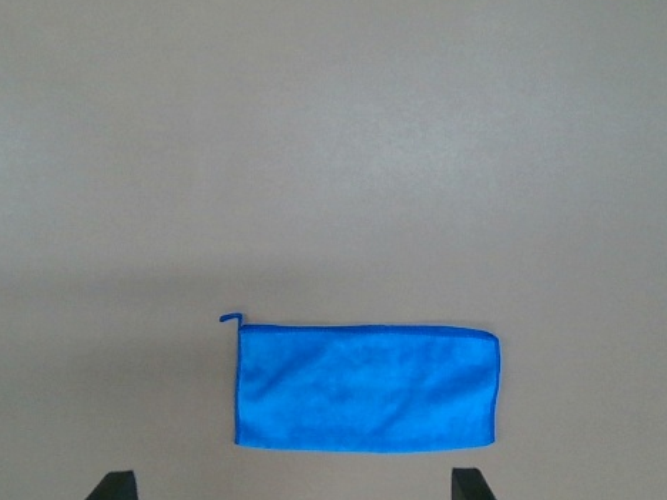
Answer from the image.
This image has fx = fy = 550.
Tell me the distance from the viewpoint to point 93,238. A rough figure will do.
approx. 62 cm
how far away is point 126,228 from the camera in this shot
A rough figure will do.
approx. 61 cm
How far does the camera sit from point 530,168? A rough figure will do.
approx. 61 cm
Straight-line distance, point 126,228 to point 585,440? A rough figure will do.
approx. 58 cm
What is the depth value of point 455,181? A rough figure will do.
approx. 61 cm
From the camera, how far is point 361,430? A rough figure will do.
approx. 63 cm
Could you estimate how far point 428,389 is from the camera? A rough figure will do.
approx. 63 cm
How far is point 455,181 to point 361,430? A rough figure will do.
approx. 30 cm
